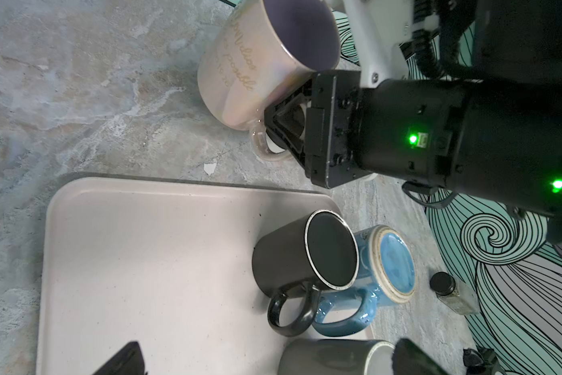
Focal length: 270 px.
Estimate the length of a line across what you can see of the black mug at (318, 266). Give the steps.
True size ≈ 11.9 cm
Edges: (263, 292), (357, 249)
Size in the image = √((357 - 263)² + (292 - 249)²) = 103 px
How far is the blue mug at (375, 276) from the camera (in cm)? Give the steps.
True size ≈ 12.5 cm
Edges: (345, 335), (398, 235)
Size in the image = √((398 - 345)² + (335 - 235)²) = 113 px
Depth = focal length · true size / size in the image = 270 · 12.5 / 113 = 29.9 cm
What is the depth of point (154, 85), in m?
0.342
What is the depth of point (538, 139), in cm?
11.2
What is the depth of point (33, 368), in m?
0.198
